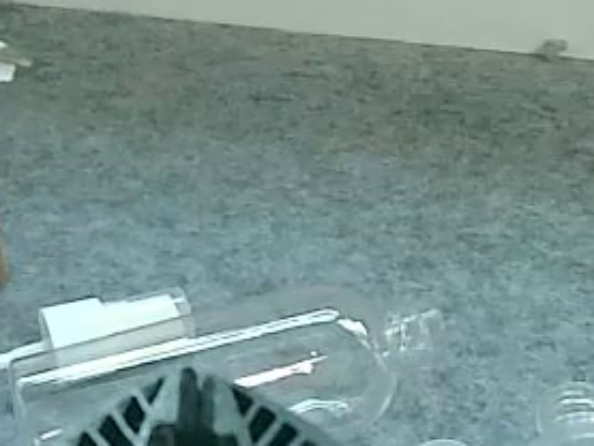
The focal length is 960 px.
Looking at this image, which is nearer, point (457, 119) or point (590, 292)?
point (590, 292)

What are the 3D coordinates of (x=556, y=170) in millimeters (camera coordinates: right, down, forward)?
(97, -20, 364)

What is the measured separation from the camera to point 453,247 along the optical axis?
0.327m

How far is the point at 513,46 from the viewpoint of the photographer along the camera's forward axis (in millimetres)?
442

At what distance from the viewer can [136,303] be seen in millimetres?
277

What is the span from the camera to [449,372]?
28.2 centimetres

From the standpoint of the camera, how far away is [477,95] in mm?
408

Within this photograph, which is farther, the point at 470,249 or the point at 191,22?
the point at 191,22

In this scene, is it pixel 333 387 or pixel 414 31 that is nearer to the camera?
pixel 333 387

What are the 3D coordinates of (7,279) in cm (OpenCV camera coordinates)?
(-9.4, 1.8, 31.2)

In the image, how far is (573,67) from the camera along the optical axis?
0.428m

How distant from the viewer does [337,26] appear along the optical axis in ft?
1.490

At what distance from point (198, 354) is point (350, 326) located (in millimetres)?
47

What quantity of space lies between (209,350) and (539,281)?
0.358ft

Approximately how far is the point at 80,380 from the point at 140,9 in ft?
0.820

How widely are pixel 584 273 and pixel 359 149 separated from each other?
101 mm

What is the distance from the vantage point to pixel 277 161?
1.206 ft

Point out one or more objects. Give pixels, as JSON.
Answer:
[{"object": "loose clear bottle", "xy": [294, 350]}]
